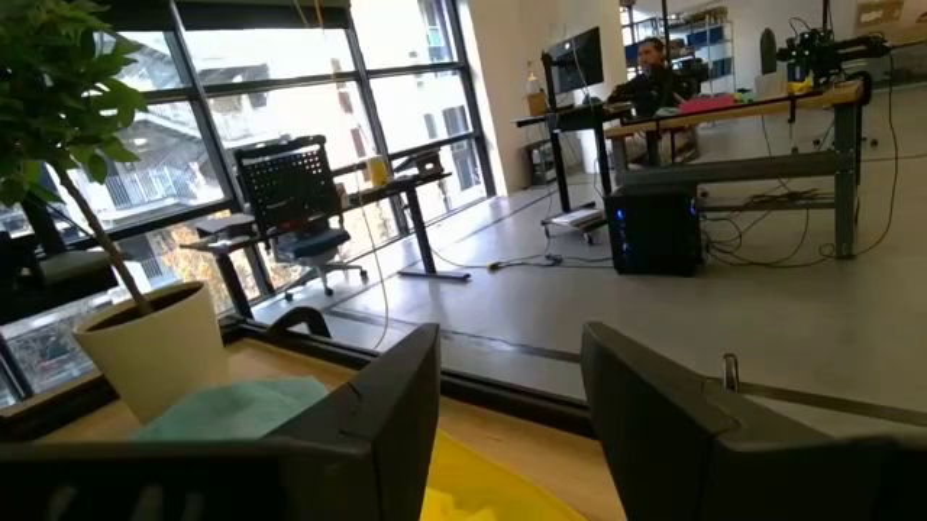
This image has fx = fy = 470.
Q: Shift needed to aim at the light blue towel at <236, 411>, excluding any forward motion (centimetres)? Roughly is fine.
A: 23 left / 22 down
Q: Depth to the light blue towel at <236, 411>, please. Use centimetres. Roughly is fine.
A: 43
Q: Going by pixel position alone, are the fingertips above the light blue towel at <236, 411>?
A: yes
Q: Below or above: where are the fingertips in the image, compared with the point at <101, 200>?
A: below
